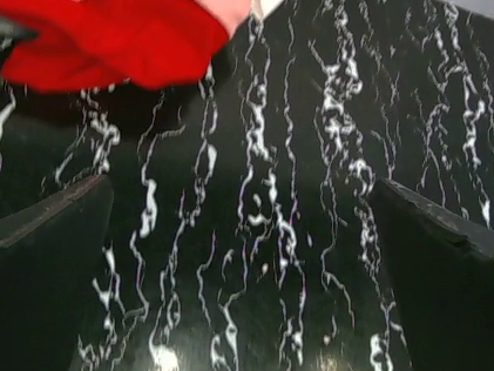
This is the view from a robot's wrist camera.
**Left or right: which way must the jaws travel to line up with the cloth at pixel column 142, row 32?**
left

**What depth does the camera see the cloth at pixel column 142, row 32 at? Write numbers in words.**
thirty-nine centimetres

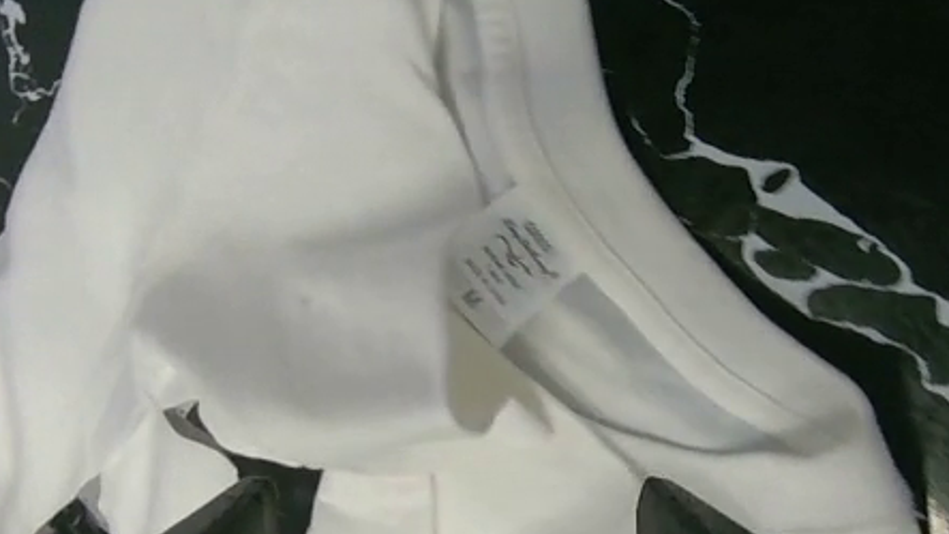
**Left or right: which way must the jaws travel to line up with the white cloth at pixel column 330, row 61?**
left

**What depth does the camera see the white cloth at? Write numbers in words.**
twenty-two centimetres

